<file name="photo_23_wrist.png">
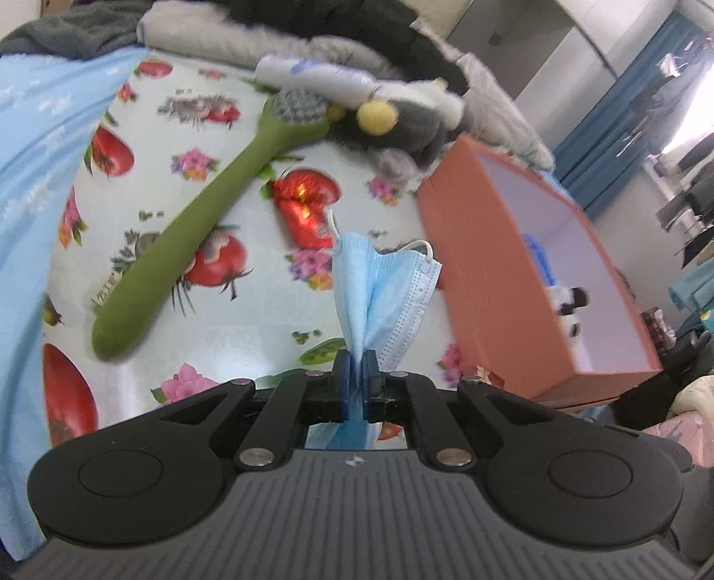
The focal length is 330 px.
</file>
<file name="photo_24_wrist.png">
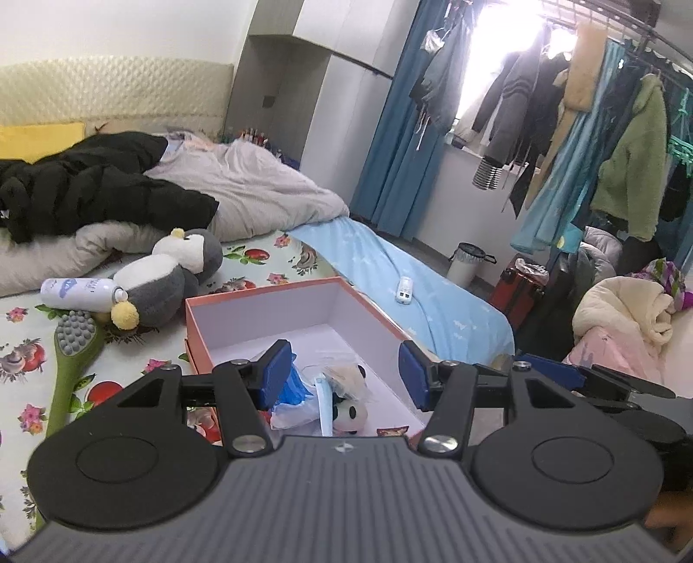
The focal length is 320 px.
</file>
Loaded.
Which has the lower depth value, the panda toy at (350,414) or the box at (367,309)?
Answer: the panda toy
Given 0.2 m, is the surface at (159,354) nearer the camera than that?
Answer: no
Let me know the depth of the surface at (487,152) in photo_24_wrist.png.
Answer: roughly 1.152 m
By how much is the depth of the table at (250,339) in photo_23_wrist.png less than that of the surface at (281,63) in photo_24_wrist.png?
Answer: 1.749 m
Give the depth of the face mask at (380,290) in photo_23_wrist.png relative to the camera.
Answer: roughly 0.184 m
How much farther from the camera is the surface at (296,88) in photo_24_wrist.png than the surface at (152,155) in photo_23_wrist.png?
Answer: 1.712 m
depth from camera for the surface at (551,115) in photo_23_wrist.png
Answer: roughly 1.885 m
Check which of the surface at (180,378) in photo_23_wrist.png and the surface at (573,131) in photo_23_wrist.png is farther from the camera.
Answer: the surface at (573,131) in photo_23_wrist.png
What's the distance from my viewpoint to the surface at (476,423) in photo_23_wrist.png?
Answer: roughly 0.079 m
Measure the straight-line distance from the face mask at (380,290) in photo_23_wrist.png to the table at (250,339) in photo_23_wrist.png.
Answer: roughly 0.124 m
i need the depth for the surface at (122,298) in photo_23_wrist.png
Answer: roughly 0.193 m
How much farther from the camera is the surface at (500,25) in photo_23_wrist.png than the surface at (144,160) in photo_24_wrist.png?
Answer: 0.802 m
